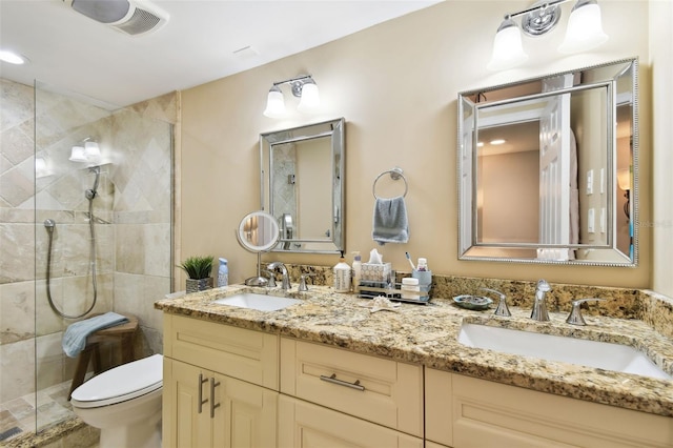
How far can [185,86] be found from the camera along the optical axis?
2152mm

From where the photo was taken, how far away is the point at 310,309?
1.16m

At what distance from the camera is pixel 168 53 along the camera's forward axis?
173cm

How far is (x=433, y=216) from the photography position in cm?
137

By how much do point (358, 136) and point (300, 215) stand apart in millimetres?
529

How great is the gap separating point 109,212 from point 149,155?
0.48 m

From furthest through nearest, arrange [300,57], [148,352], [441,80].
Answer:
1. [148,352]
2. [300,57]
3. [441,80]

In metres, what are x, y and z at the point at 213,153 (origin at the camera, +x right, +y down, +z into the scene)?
(-0.81, -0.47, 2.02)

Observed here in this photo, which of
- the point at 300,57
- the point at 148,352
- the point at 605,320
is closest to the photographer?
the point at 605,320

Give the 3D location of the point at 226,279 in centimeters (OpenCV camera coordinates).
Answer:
(-67, 34, 185)

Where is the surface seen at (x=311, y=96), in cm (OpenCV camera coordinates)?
(-13, -67, 160)

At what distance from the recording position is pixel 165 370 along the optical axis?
1.27 meters

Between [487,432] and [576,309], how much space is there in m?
0.53

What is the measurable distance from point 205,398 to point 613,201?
5.34ft

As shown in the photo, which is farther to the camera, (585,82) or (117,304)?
(117,304)

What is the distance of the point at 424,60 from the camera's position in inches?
54.5

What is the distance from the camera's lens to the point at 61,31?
1533 millimetres

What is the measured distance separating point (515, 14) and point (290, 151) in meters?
1.17

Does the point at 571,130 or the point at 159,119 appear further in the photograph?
the point at 159,119

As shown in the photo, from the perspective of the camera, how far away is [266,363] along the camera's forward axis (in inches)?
39.9

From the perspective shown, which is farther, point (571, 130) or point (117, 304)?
point (117, 304)

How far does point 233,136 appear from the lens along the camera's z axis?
1945 mm

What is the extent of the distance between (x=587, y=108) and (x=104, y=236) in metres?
2.72
